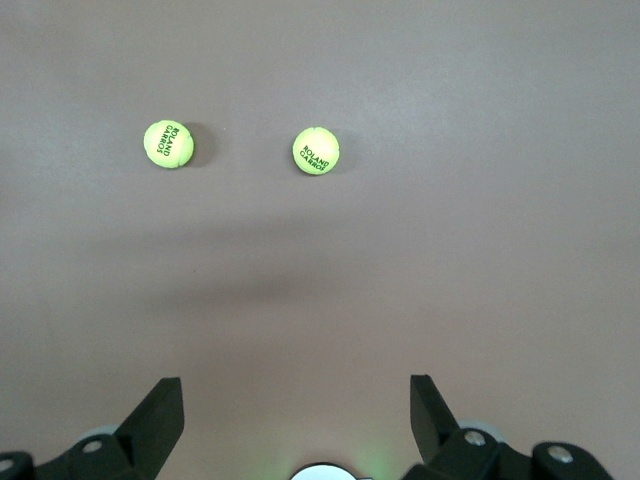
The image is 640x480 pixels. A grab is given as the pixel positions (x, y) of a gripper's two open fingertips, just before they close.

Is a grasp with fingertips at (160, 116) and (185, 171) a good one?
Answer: Yes

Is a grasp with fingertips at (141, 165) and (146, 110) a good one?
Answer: No

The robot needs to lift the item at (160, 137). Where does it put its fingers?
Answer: [[171, 114], [171, 174]]

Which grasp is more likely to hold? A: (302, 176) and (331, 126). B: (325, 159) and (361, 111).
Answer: A

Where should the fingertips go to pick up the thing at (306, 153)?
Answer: [[300, 176], [331, 125]]

